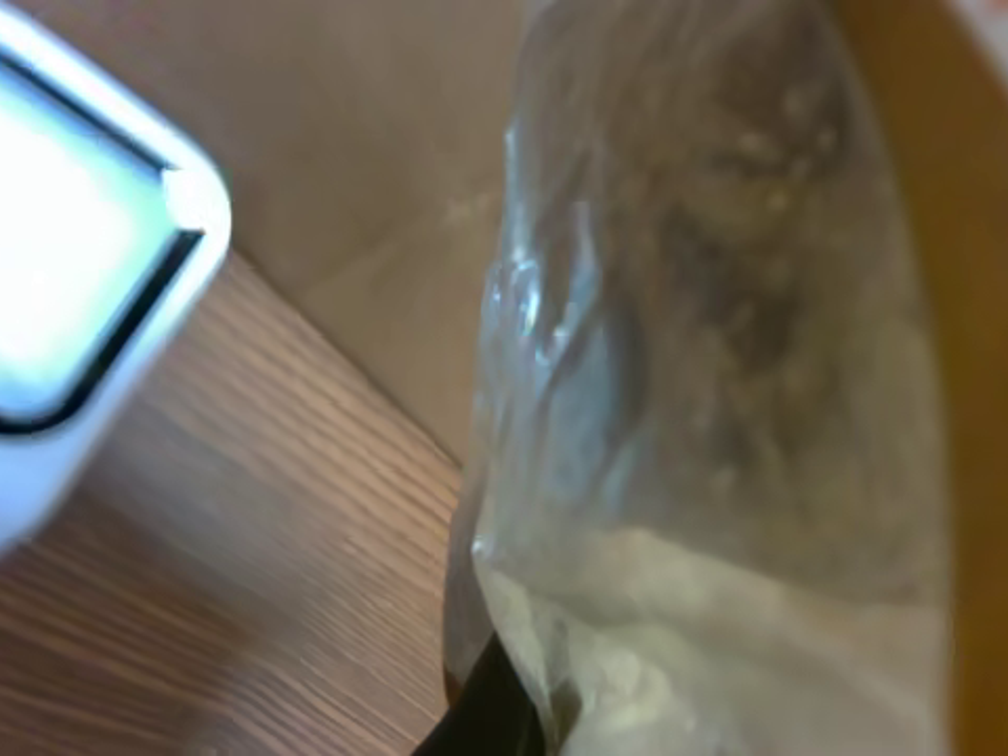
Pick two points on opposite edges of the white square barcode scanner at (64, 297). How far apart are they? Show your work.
True size ≈ 12.2 cm
Endpoints: (64, 45), (64, 494)
Size in the image = 494 - 45 = 449 px
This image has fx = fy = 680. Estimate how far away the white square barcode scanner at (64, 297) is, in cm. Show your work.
Distance from the camera = focal length × true size / size in the image = 680 × 12.2 / 449 = 18.5 cm
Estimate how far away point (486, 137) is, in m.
0.237
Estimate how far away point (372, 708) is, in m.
0.299
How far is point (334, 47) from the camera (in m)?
0.227
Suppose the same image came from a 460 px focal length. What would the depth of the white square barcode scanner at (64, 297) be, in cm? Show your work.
Distance from the camera = focal length × true size / size in the image = 460 × 12.2 / 449 = 12.5 cm
